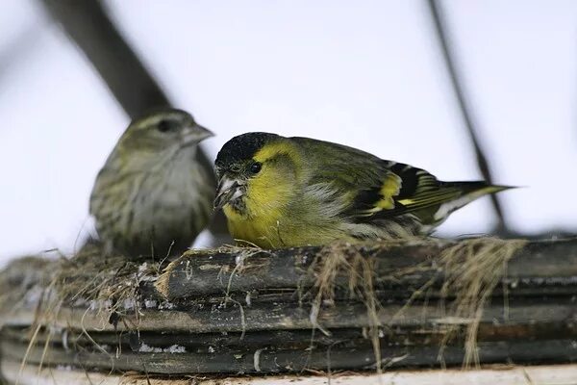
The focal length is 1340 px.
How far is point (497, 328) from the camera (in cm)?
37.1
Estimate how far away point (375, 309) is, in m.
0.38
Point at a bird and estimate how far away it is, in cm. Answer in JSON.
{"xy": [327, 192], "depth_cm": 49.3}
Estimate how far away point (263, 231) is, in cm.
48.6
